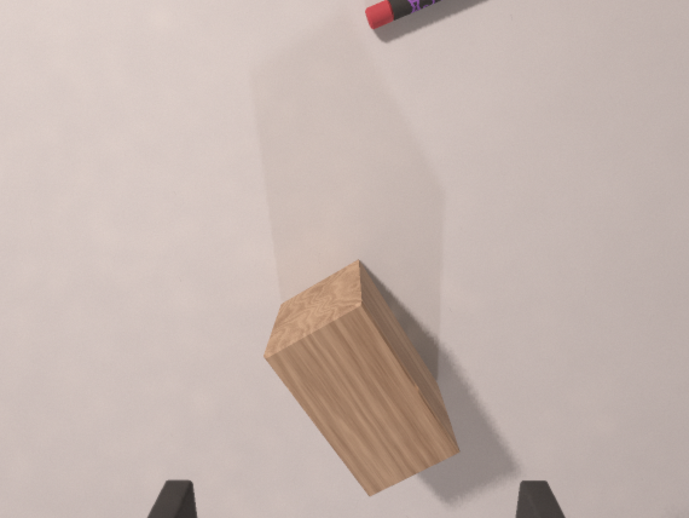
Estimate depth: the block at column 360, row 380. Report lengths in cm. 22.7 cm
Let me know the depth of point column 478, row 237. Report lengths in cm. 27.1 cm
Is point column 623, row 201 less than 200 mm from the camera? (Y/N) N
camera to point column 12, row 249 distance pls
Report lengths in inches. 10.8 in
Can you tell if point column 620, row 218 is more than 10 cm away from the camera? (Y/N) Y
